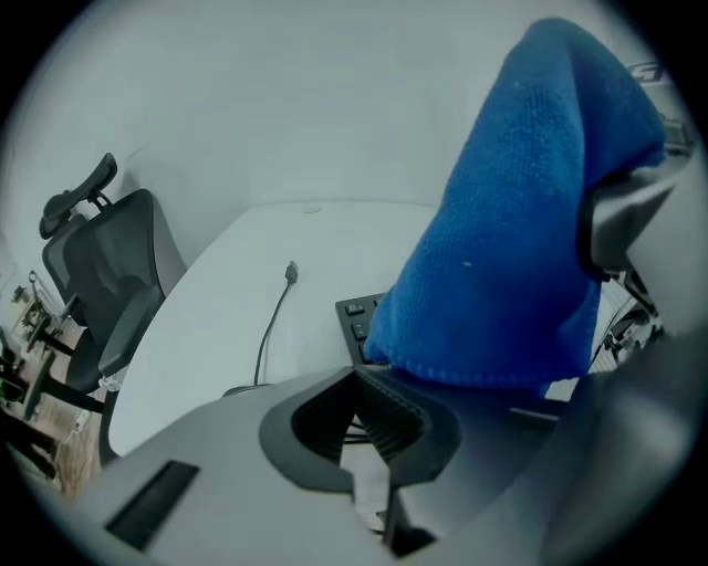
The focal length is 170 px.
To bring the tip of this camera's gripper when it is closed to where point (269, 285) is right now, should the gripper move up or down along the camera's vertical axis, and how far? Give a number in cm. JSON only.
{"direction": "up", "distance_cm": 5.0}

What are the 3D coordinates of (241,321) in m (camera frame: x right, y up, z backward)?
(-0.121, -0.041, -0.156)

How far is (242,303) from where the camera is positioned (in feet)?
0.571

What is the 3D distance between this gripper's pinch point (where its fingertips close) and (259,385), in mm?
90

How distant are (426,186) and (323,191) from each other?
1.097 feet

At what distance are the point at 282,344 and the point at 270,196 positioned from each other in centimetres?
48.4

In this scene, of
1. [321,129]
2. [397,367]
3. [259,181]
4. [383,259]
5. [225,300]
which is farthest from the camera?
[259,181]

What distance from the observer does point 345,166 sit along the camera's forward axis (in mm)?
427

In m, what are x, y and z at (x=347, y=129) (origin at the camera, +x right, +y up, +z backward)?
(-0.020, 0.419, -0.363)

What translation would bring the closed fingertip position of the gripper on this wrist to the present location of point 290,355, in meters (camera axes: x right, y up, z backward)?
(-0.065, -0.010, -0.025)

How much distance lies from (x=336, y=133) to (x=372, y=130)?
99mm

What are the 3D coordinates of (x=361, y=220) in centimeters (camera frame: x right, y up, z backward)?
(1.4, 14.4, -37.3)

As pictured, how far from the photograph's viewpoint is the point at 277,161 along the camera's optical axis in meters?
0.389

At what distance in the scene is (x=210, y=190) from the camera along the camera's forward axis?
38.8 cm

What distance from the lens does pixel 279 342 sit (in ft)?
0.471

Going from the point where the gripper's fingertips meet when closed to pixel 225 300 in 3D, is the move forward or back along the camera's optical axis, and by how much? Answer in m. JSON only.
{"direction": "forward", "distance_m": 0.065}

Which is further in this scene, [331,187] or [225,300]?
[331,187]

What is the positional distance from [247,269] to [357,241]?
18.7 cm

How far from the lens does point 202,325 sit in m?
0.145

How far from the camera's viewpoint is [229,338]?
13.9 cm

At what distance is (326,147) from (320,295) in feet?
1.444

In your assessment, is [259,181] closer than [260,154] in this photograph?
No

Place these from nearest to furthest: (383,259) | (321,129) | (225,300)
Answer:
(225,300) < (383,259) < (321,129)

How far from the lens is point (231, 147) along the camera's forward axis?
1.083ft

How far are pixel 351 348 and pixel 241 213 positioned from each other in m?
0.567

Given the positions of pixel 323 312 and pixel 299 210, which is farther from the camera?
pixel 299 210

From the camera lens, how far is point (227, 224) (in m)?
0.469
